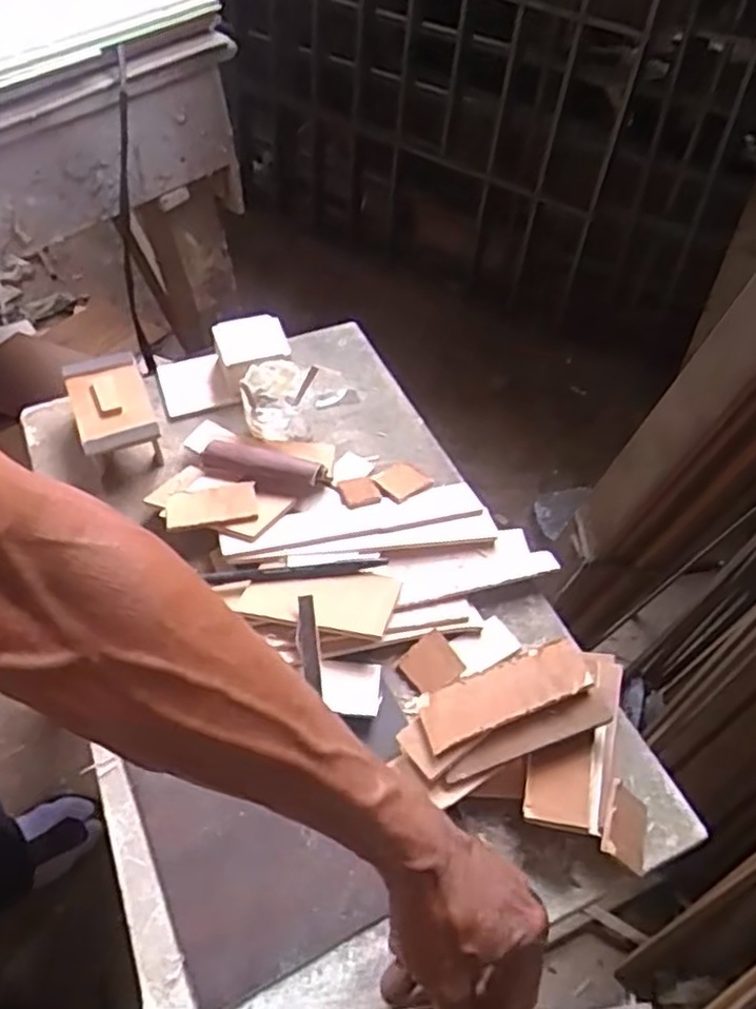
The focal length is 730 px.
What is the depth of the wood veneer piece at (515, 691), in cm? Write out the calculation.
Edges: (421, 728), (585, 657)
True span ≈ 11.5 cm
Span in the image = √((585 − 421)² + (728 − 657)²) = 179 px
Depth = focal length × true span ÷ span in the image = 730 × 11.5 ÷ 179 = 46.9 cm
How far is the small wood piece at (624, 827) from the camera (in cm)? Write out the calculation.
Edges: (615, 778), (639, 875)
True span ≈ 6.1 cm
Span in the image = √((639 − 615)² + (875 − 778)²) = 100 px
Depth = focal length × true span ÷ span in the image = 730 × 6.1 ÷ 100 = 44.5 cm
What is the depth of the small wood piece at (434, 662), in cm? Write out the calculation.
Edges: (408, 684), (452, 647)
True span ≈ 4.1 cm
Span in the image = √((452 − 408)² + (684 − 647)²) = 57 px
Depth = focal length × true span ÷ span in the image = 730 × 4.1 ÷ 57 = 52.5 cm
